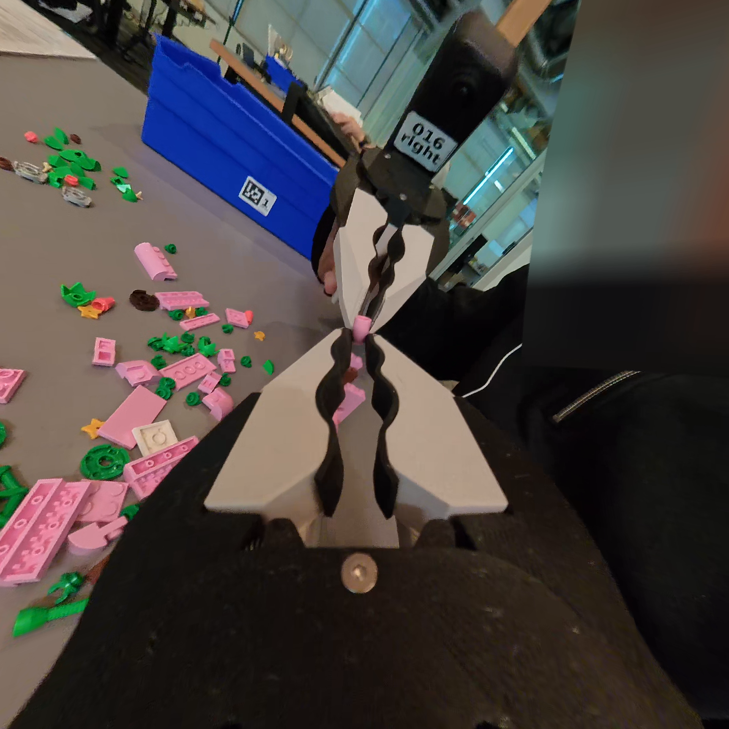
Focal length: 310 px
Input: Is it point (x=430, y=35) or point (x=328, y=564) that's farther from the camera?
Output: point (x=430, y=35)
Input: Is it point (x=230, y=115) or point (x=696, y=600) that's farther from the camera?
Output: point (x=230, y=115)
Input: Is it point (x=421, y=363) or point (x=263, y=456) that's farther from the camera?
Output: point (x=421, y=363)
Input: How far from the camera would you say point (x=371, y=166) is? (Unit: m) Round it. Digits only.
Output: 0.21
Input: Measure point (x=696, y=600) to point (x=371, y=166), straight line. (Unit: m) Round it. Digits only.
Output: 0.32
